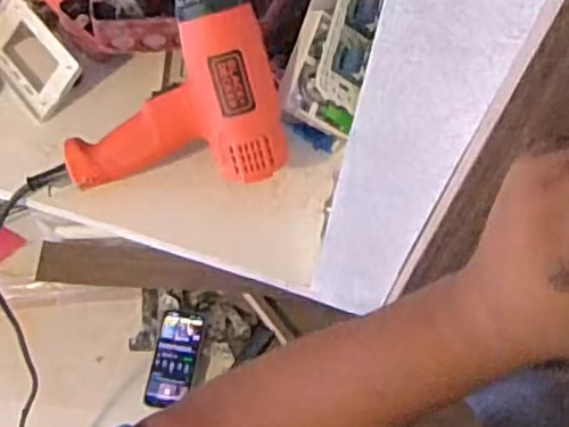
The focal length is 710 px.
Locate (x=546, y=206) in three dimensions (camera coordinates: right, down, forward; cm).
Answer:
(9.3, -0.2, 25.9)

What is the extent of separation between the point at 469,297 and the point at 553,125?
0.080 metres

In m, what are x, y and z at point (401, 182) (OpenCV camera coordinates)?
(0.068, -0.018, 0.419)

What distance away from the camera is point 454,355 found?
0.312 meters

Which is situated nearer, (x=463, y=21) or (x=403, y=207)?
(x=463, y=21)

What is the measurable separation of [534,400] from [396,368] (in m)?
0.248

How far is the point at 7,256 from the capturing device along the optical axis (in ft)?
3.922

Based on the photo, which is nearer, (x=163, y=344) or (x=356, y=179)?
(x=356, y=179)

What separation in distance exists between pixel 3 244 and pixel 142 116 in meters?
0.741

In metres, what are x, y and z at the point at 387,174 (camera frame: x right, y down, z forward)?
(0.059, -0.022, 0.415)

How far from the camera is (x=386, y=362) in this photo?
13.25 inches

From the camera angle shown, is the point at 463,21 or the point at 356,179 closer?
the point at 463,21

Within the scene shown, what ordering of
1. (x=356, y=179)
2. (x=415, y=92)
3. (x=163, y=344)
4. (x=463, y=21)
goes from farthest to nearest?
(x=163, y=344), (x=356, y=179), (x=415, y=92), (x=463, y=21)

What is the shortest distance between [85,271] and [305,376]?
0.929 meters

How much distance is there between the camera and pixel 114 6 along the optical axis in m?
0.599

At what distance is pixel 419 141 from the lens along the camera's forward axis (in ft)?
1.253

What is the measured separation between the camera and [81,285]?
1.223 m

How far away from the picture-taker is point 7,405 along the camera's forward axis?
1215 mm

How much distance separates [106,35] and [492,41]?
388 mm

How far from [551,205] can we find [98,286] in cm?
107.1

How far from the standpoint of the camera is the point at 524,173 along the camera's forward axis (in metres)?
0.273

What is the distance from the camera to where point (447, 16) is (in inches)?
11.93

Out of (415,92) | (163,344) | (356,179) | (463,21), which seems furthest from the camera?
(163,344)
